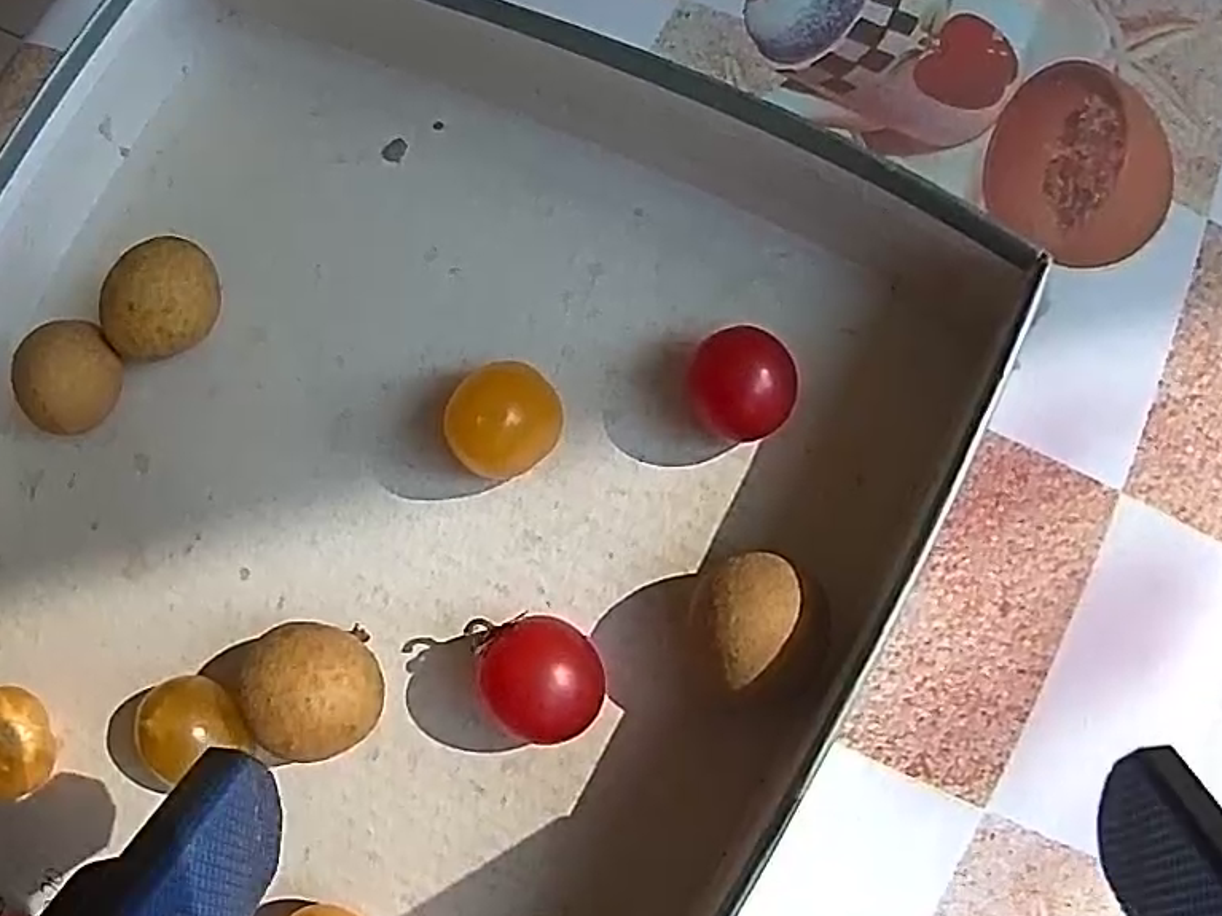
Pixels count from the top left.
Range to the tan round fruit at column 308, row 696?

6.1 inches

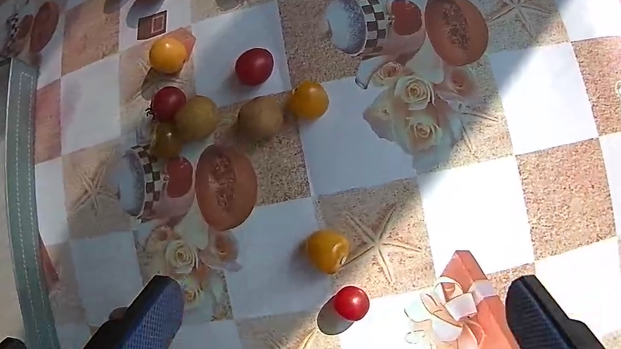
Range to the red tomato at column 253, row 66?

8.5 inches

